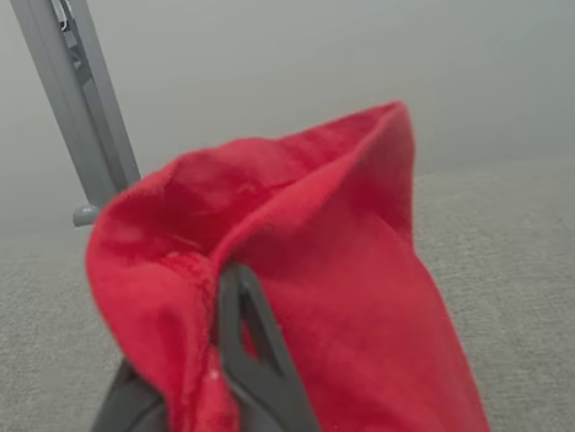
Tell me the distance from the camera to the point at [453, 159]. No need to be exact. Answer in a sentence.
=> The estimated depth of the point at [453, 159] from the camera is 68 cm.
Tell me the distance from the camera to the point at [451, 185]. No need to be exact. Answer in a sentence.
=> The estimated depth of the point at [451, 185] from the camera is 38 cm.
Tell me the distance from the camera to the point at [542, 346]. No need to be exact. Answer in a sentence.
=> The estimated depth of the point at [542, 346] from the camera is 25 cm.
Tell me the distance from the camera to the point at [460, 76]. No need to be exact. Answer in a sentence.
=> The estimated depth of the point at [460, 76] from the camera is 64 cm.
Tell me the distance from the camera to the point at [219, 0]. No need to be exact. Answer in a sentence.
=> The estimated depth of the point at [219, 0] from the camera is 60 cm.
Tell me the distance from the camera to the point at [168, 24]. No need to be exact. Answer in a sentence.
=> The estimated depth of the point at [168, 24] from the camera is 61 cm.
